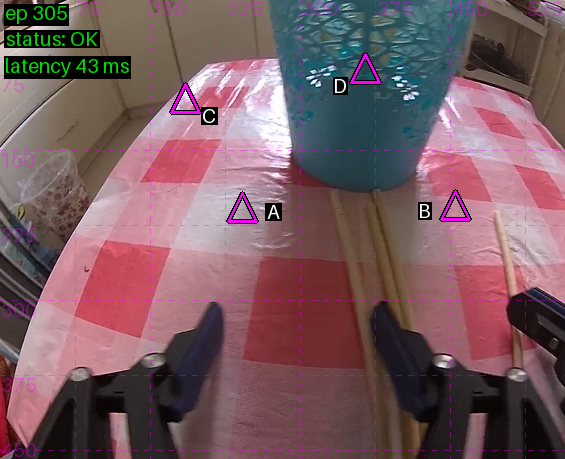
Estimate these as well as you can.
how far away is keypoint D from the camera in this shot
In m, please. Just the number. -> 0.105
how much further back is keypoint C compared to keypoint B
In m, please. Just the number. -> 0.115
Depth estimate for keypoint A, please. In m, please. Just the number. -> 0.173
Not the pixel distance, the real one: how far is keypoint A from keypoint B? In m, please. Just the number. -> 0.146
